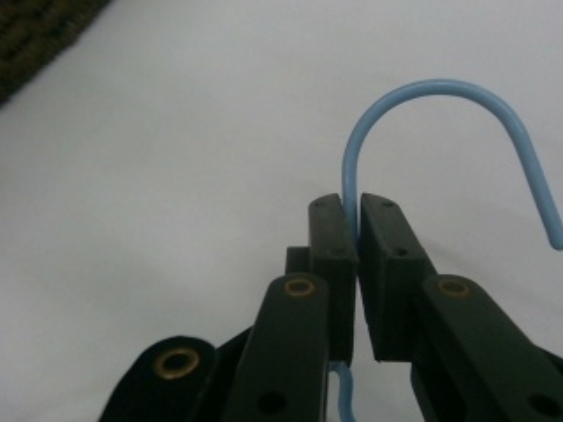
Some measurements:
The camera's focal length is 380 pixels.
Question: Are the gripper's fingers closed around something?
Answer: Yes, they are pinching a thin, bent blue object.

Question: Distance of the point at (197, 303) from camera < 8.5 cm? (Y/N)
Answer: N.

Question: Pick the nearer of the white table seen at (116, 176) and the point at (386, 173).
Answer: point at (386, 173)

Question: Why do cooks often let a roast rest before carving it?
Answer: Resting helps the meat hold on to its juices when it is cut.

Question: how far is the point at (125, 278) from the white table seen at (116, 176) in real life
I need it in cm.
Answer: 5.5

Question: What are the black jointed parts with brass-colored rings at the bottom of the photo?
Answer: The gripper's fingers

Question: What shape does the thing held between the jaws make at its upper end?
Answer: It curves over into a hook, like an upside-down letter U.

